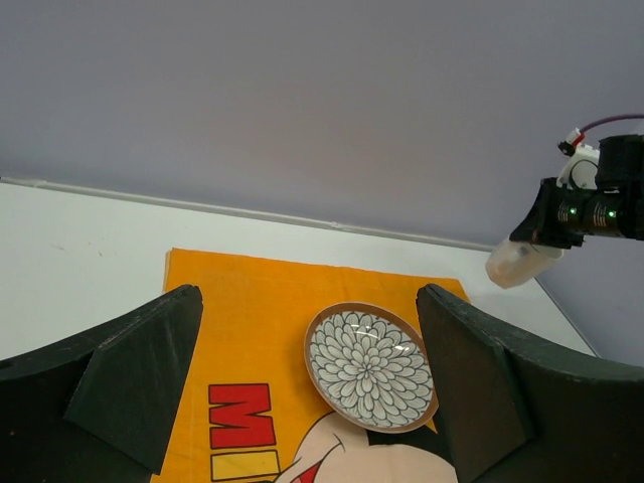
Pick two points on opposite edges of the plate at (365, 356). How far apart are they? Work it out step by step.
Actual span: about 19.5 cm
Edges: (351, 301), (384, 431)
Apparent span = sqrt((384 - 351)^2 + (431 - 301)^2) = 134 px
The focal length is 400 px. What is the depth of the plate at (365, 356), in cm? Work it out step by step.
Distance from the camera = focal length * actual span / apparent span = 400 * 19.5 / 134 = 58.2 cm
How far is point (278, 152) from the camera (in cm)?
70.5
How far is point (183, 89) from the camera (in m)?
0.600
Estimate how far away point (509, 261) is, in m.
0.627
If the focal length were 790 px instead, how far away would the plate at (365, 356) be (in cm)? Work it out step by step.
Distance from the camera = focal length * actual span / apparent span = 790 * 19.5 / 134 = 115.0 cm
